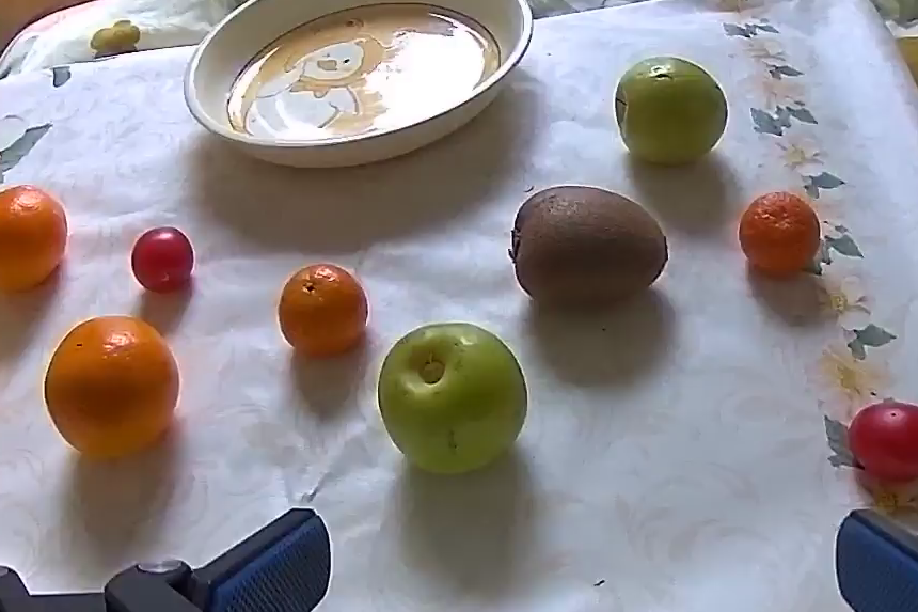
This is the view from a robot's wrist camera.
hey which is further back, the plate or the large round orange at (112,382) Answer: the plate
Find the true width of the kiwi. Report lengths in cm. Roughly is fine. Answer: 6 cm
